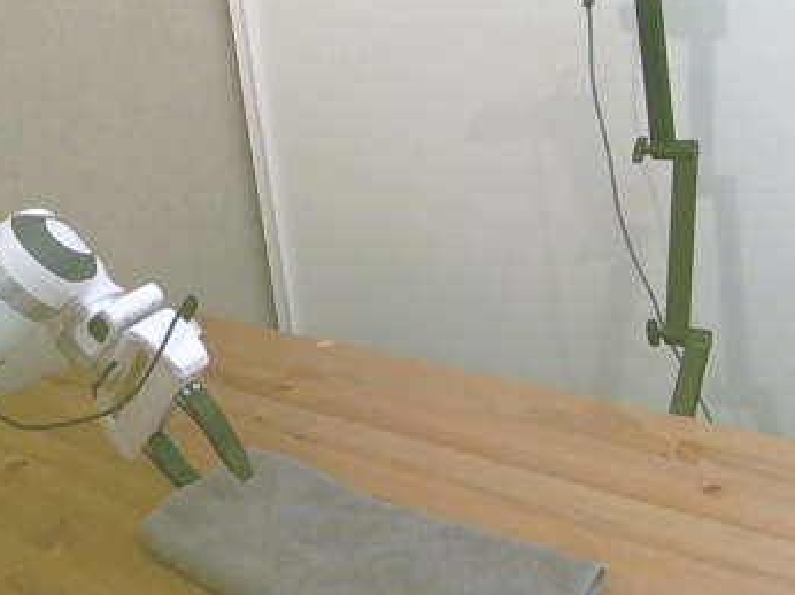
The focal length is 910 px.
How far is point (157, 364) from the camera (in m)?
0.84
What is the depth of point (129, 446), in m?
0.93
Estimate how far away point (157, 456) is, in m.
0.92
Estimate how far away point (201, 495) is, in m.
0.90
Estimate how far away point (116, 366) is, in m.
0.88
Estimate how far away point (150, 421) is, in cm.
88.7
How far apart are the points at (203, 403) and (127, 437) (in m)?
0.13
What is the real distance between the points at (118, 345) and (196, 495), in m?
0.17
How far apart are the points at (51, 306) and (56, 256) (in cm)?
5.0
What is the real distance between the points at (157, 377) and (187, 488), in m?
0.13
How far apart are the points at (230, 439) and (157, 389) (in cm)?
8.4
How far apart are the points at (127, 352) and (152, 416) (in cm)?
7.1
